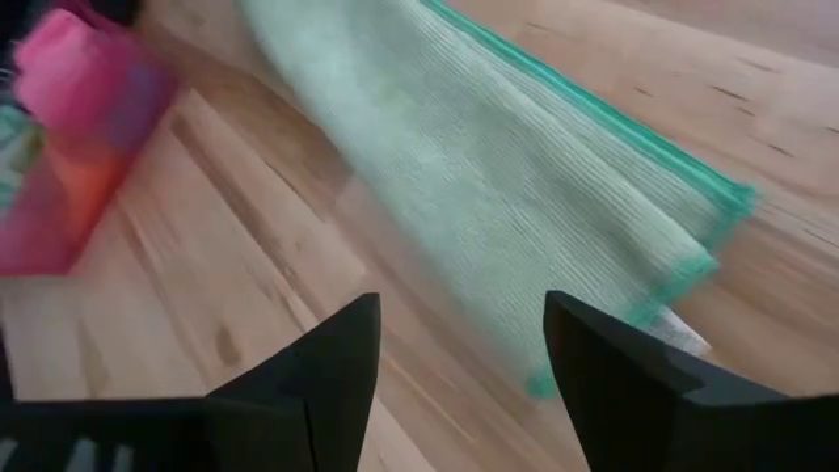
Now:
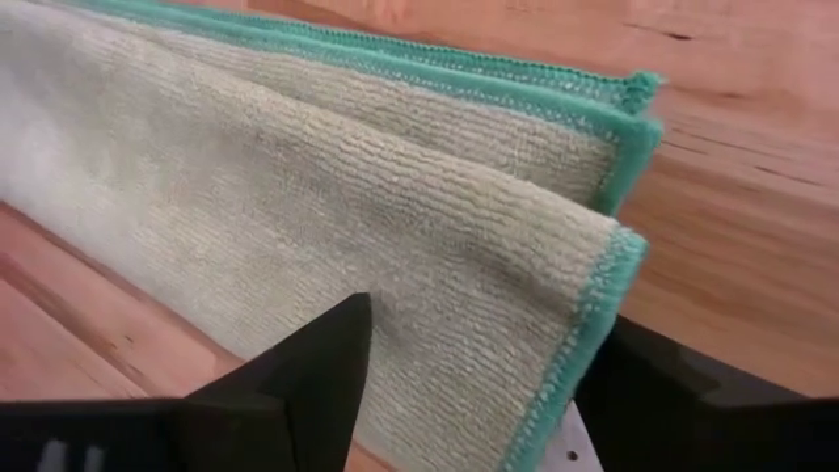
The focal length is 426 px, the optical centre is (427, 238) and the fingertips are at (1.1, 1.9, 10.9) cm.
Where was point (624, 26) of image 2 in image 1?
[745, 136]
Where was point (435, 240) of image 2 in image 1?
[595, 216]
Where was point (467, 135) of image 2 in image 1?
[636, 174]
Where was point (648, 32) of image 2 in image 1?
[760, 143]
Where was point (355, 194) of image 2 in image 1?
[558, 175]
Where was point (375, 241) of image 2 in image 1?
[555, 205]
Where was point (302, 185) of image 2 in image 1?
[523, 156]
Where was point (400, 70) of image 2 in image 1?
[607, 122]
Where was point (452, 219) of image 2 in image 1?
[612, 208]
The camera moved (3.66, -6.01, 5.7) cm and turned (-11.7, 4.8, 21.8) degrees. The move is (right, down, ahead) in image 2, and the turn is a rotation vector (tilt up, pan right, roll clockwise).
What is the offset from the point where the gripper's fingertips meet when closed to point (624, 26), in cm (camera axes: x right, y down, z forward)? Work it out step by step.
Same point in image 1: (745, 136)
Lens distortion: small
Without the rotation = (745, 136) rotated by (11.7, -4.8, -21.8) degrees = (643, -65)
Disparity in y = -65 - 26 = -91 px
Pixels from centre = -65 - 238 = -303 px
Depth = (focal length * move down - pixels from centre * move ahead) / disparity = (426 * (-6.01) - (-303) * 5.7) / (-91) = (-2560.26 - (-1727.1)) / (-91) = -833.16 / (-91) = 9.2 cm
Right of the camera = (x - centre x) * depth / focal length = (624 - 427) * 9.2 / 426 = 4.3 cm
Down from the camera = (y - centre y) * depth / focal length = (26 - 238) * 9.2 / 426 = -4.6 cm
Offset = (right, down, depth) - fingertips = (4.3, -4.6, 9.2) - (1.1, 1.9, 10.9) = (3.2, -6.5, -1.7) cm
Is that point where the fingertips would close? no
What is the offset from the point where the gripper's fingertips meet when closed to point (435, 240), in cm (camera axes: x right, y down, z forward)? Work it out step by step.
Same point in image 1: (595, 216)
Lens distortion: small
Without the rotation = (595, 216) rotated by (11.7, -4.8, -21.8) degrees = (525, 74)
Disparity in y = 74 - 240 = -166 px
Pixels from centre = 74 - 238 = -164 px
Depth = (focal length * move down - pixels from centre * move ahead) / disparity = (426 * (-6.01) - (-164) * 5.7) / (-166) = (-2560.26 - (-934.8)) / (-166) = -1625.46 / (-166) = 9.8 cm
Right of the camera = (x - centre x) * depth / focal length = (435 - 427) * 9.8 / 426 = 0.2 cm
Down from the camera = (y - centre y) * depth / focal length = (240 - 238) * 9.8 / 426 = 0.0 cm
Offset = (right, down, depth) - fingertips = (0.2, 0.0, 9.8) - (1.1, 1.9, 10.9) = (-0.9, -1.9, -1.1) cm
Is that point where the fingertips would close? no
